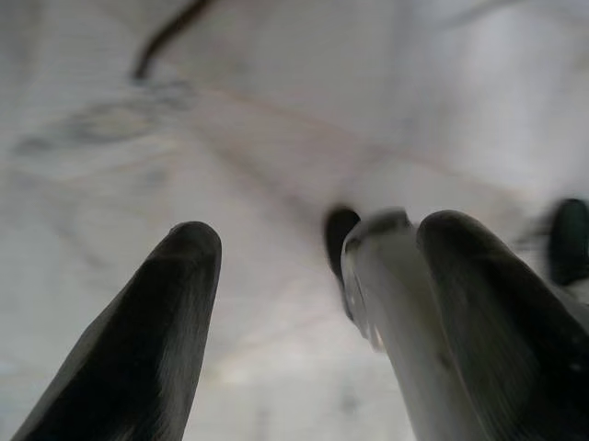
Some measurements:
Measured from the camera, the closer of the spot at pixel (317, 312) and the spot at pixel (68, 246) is the spot at pixel (317, 312).
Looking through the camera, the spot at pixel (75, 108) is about 71.3 cm away.
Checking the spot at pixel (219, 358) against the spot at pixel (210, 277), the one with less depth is the spot at pixel (210, 277).
